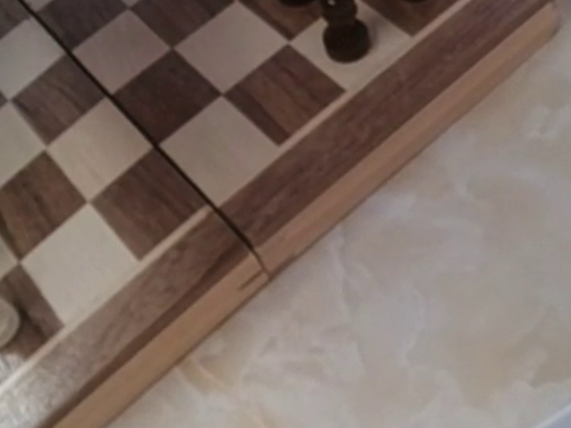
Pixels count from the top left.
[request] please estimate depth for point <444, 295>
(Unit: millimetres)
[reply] about 248 millimetres
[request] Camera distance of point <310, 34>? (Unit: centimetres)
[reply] about 27.5 centimetres
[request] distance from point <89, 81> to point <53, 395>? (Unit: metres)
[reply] about 0.114 metres
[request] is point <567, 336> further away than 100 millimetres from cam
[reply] yes
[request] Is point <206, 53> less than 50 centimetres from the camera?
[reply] yes
